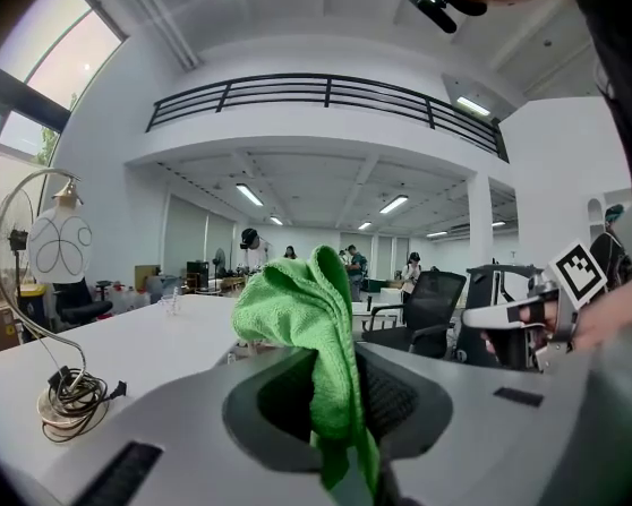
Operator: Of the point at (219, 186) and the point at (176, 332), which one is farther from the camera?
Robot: the point at (219, 186)
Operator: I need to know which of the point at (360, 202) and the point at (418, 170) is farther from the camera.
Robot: the point at (360, 202)
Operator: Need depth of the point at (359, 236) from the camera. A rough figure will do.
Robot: 22ft
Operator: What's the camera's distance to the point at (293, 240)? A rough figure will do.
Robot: 21ft
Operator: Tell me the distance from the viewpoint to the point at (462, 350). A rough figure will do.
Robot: 4ft
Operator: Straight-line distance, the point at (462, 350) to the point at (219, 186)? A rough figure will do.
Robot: 15ft
